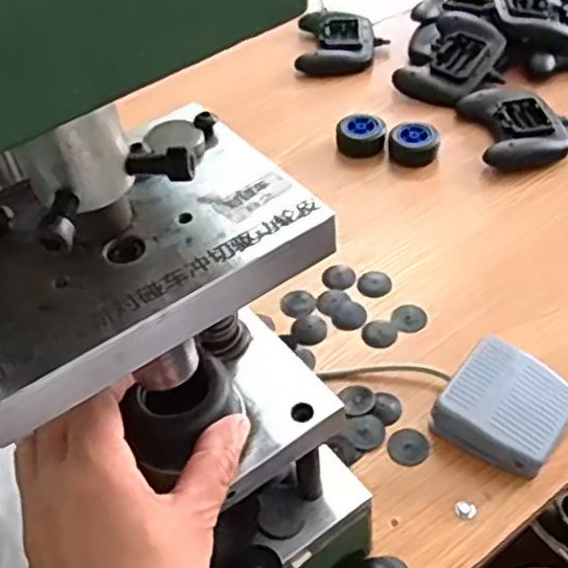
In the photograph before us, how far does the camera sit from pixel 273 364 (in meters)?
0.39

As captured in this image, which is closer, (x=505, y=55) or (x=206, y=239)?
(x=206, y=239)

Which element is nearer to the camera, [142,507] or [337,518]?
[142,507]

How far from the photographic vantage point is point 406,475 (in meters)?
0.51

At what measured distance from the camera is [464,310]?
2.062ft

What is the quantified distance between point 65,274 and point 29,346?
0.03 meters

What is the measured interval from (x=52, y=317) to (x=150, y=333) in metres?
0.03

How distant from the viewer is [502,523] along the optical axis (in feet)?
1.58

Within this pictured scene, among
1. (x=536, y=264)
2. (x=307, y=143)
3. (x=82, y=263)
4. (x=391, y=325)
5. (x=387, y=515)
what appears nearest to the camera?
(x=82, y=263)

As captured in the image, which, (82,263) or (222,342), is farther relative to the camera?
(222,342)

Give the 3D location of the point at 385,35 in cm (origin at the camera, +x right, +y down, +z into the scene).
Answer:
(13.4, -32.4, 96.9)

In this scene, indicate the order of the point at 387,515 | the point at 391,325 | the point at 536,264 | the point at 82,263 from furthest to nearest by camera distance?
the point at 536,264 > the point at 391,325 > the point at 387,515 > the point at 82,263

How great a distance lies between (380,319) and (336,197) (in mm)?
182

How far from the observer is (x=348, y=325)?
2.035 feet

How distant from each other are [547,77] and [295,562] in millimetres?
692

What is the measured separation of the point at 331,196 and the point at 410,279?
15.1 cm

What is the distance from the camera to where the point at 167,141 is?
30.3cm

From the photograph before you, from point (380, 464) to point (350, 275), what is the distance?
0.20m

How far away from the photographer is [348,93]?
2.936 feet

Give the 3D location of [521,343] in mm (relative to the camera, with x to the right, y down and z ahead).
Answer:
(200, 51, 605)

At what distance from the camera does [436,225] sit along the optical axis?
2.326 feet

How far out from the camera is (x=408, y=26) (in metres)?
0.96

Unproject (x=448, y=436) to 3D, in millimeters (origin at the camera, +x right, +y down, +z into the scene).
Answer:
(120, 112, 522)
